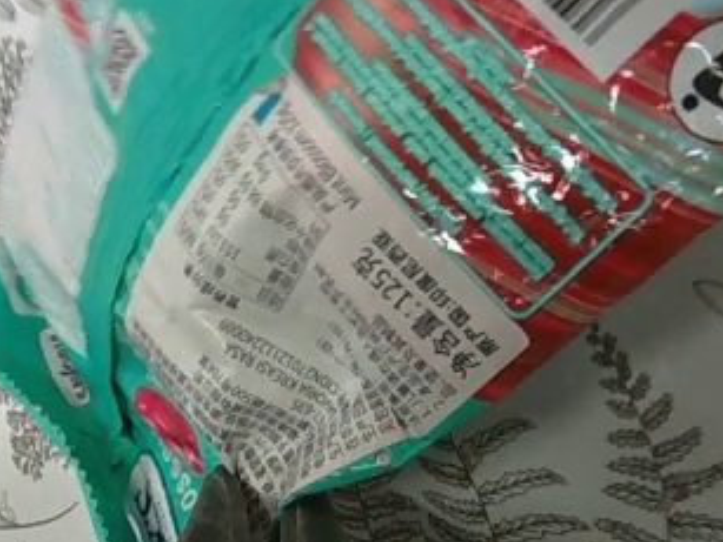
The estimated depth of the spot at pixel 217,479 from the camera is 5.2 in.
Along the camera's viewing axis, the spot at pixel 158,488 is 6.2 in out.
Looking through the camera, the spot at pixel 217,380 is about 5.5 in away.
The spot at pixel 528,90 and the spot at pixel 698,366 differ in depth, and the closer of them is the spot at pixel 528,90.
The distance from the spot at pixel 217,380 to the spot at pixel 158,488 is 1.2 in.
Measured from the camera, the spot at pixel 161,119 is 5.7 in away.
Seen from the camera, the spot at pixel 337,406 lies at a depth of 5.1 in.
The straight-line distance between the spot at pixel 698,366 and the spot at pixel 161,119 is 3.5 in.
